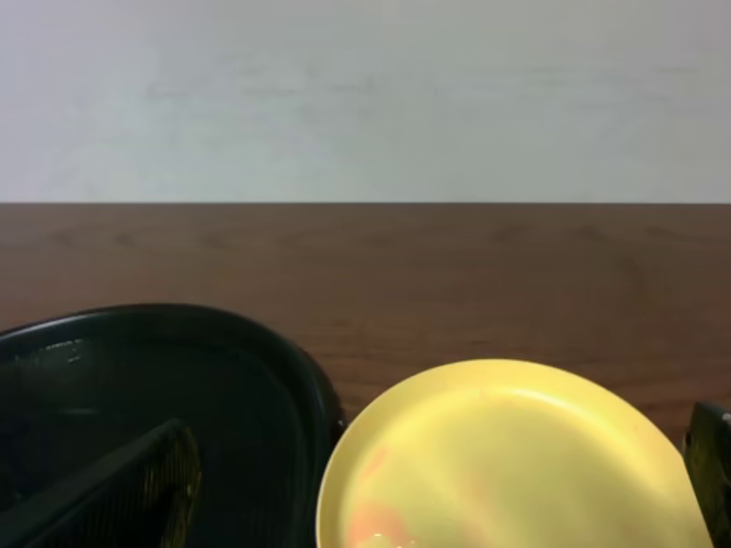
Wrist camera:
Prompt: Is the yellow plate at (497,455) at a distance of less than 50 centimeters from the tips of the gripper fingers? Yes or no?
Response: Yes.

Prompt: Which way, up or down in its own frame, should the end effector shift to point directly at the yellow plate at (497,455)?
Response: Down.

